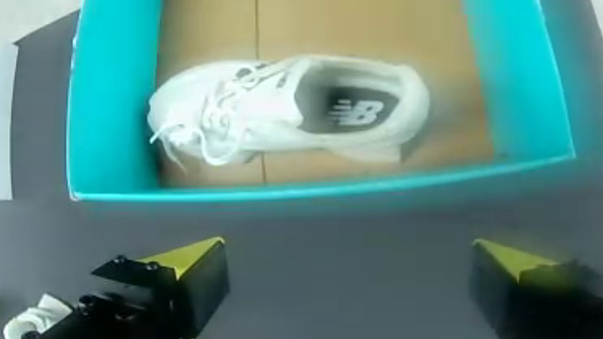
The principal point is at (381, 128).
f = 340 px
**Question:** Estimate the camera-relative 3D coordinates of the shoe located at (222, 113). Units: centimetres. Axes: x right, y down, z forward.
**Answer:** (-11.3, -0.7, 27.9)

